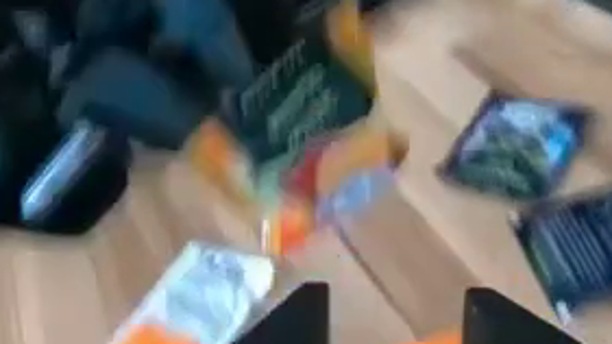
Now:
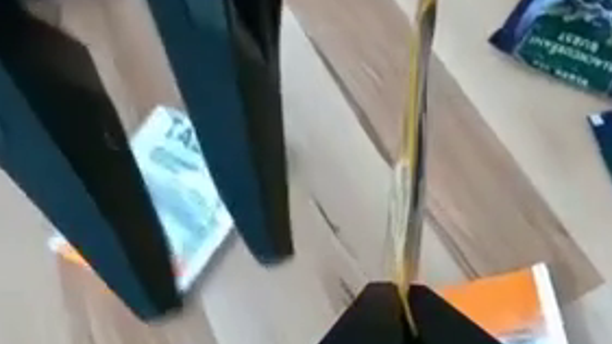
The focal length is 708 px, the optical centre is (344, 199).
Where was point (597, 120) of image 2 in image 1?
[514, 216]
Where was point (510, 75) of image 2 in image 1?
[452, 194]
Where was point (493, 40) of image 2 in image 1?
[438, 169]
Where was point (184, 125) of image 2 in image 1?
[209, 252]
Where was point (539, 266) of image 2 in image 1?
hidden
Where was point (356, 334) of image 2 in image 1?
on the gripper
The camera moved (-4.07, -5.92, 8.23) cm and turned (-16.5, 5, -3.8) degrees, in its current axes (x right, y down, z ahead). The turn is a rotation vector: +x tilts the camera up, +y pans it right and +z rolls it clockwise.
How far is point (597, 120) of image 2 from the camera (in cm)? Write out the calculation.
In image 1: (514, 216)
Lens distortion: small
Corrected for the turn = (514, 216) rotated by (16.5, -5, 3.8) degrees = (459, 19)
Shift in x = 459 − 597 = -138 px
Pixels from centre = 459 − 344 = 115 px
Depth = (focal length × move right − pixels from centre × move ahead) / shift = (708 × (-4.07) − 115 × 8.23) / (-138) = (-2881.56 − 946.45) / (-138) = -3828.01 / (-138) = 27.7 cm
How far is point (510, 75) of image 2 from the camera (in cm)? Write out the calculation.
In image 1: (452, 194)
Lens distortion: small
Corrected for the turn = (452, 194) rotated by (16.5, -5, 3.8) degrees = (399, -10)
Shift in x = 399 − 510 = -111 px
Pixels from centre = 399 − 344 = 55 px
Depth = (focal length × move right − pixels from centre × move ahead) / shift = (708 × (-4.07) − 55 × 8.23) / (-111) = (-2881.56 − 452.65) / (-111) = -3334.21 / (-111) = 30.0 cm
